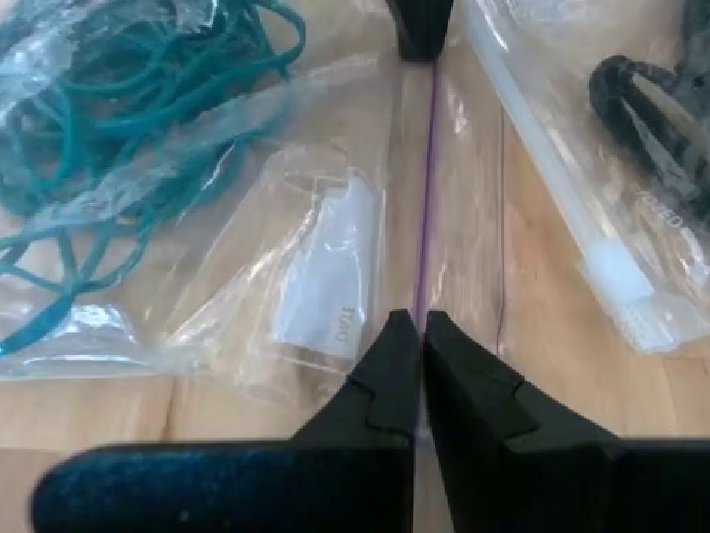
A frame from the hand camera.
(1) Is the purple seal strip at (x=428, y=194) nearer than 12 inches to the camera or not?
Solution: Yes.
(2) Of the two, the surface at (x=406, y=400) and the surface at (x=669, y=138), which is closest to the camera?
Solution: The surface at (x=406, y=400).
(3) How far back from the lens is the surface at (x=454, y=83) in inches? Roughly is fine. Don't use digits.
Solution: Five inches.
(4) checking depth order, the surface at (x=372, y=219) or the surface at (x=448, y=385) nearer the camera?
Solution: The surface at (x=448, y=385).
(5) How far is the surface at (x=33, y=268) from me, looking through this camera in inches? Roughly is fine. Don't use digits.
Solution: Five inches.
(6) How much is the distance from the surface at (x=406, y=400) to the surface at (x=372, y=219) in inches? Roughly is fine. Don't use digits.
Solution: Two inches.
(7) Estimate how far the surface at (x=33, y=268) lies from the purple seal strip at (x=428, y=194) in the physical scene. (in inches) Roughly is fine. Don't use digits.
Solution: Four inches.
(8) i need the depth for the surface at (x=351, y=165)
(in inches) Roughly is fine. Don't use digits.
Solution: Five inches.
